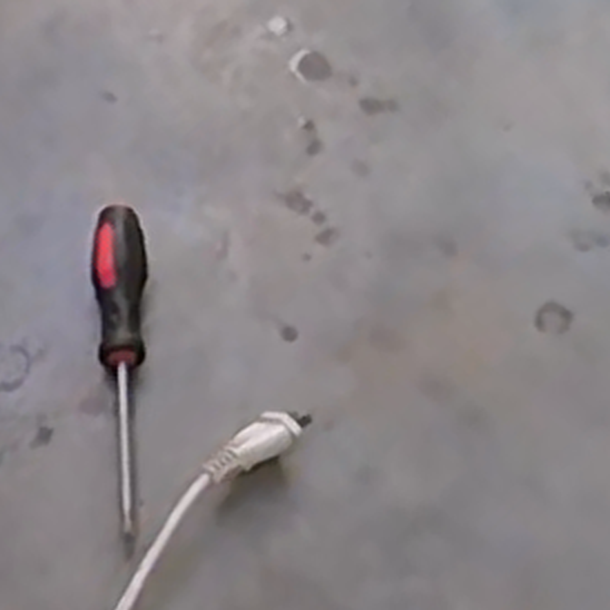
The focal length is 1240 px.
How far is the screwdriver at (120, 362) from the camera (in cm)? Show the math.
Edge pixels: (126, 206), (126, 552)
Physical span parallel to the image plane ≈ 17.9 cm
Apparent span = 552 - 206 = 346 px
Distance = focal length · physical span / apparent span = 1240 · 17.9 / 346 = 64.2 cm
